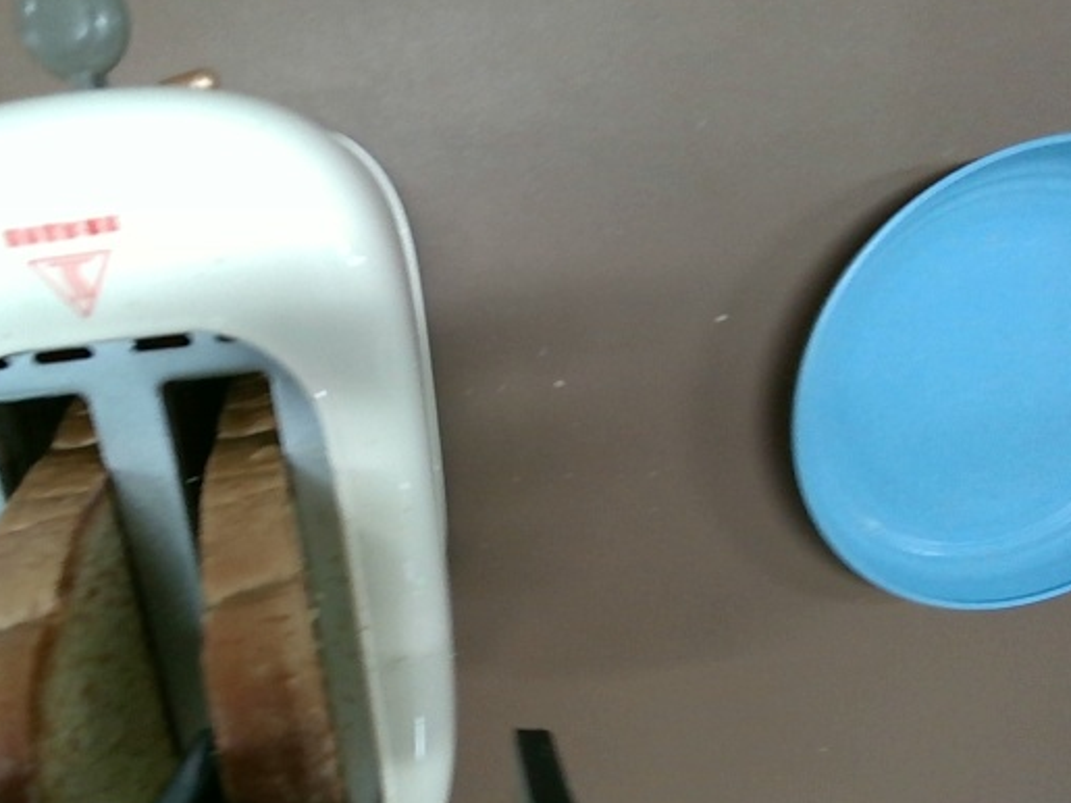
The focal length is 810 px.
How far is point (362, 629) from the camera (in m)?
0.197
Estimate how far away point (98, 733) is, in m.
0.158
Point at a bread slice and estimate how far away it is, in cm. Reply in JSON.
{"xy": [269, 710], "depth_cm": 12.8}
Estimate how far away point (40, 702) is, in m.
0.136
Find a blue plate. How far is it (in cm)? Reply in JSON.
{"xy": [941, 394], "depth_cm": 34.7}
